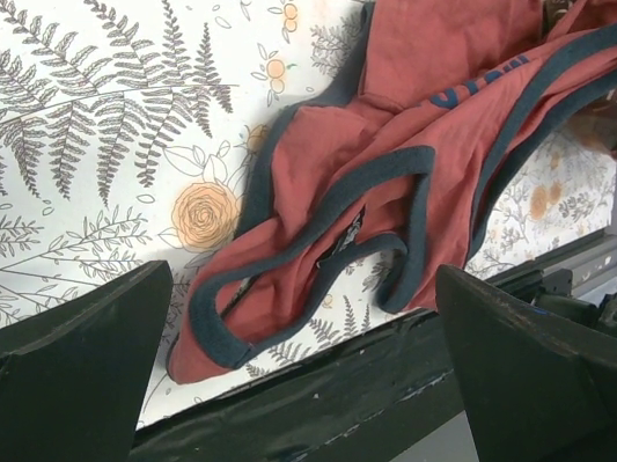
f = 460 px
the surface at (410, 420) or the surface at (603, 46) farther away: the surface at (410, 420)
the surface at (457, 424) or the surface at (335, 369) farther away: the surface at (457, 424)
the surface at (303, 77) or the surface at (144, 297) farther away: the surface at (303, 77)
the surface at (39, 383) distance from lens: 7.8 centimeters
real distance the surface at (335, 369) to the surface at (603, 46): 31.4 centimeters
